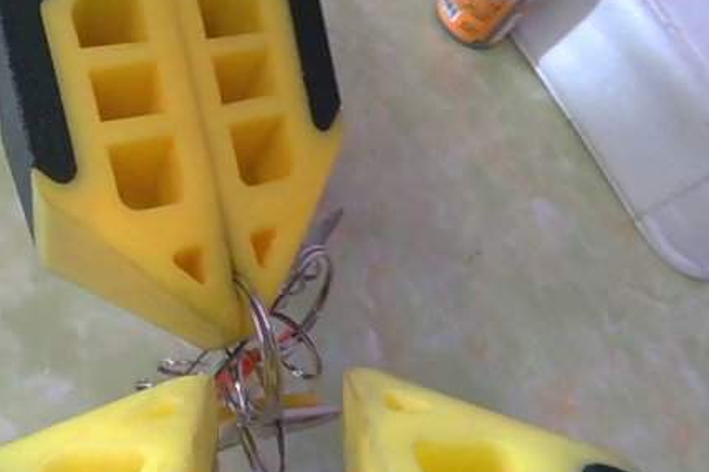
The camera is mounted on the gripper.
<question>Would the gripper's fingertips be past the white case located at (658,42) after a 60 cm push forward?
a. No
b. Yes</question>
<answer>b. Yes</answer>
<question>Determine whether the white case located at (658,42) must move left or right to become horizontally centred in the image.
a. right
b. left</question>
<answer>b. left</answer>
